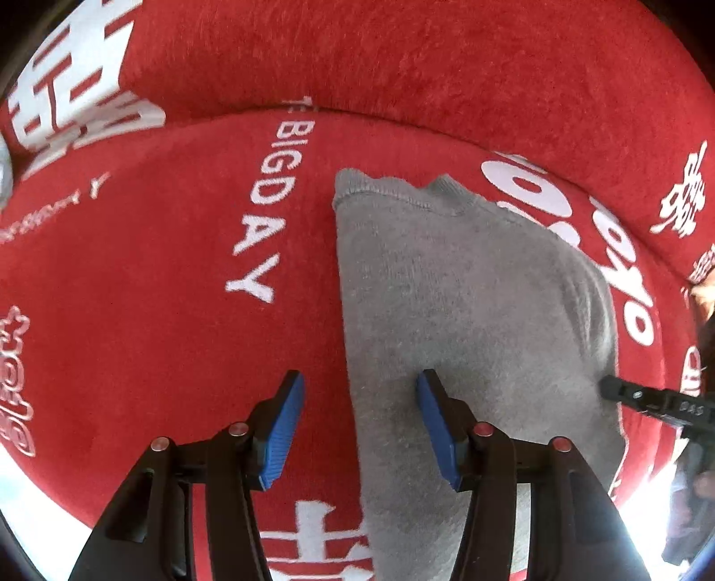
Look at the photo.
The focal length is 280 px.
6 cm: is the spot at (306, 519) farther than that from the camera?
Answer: Yep
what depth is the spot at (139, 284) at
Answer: Approximately 16.4 cm
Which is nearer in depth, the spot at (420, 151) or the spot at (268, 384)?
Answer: The spot at (268, 384)
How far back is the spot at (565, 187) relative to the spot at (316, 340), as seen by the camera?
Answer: Approximately 10.7 cm
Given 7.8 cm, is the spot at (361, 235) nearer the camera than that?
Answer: Nope
